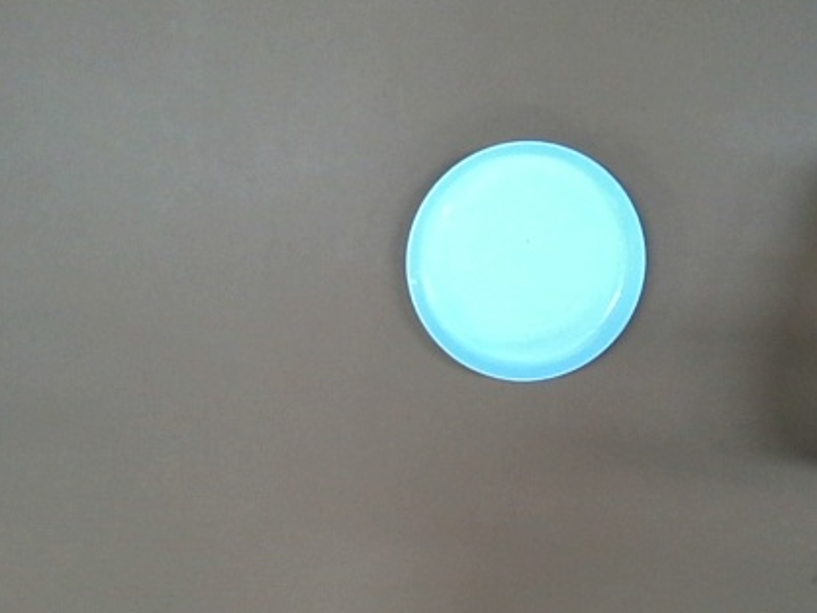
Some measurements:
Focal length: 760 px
Question: What's the minimum gripper opening that fits around the light blue plate? Measure in cm.
Answer: About 19 centimetres.

Question: Estimate depth: the light blue plate. Measure in cm.
Answer: About 60 centimetres.

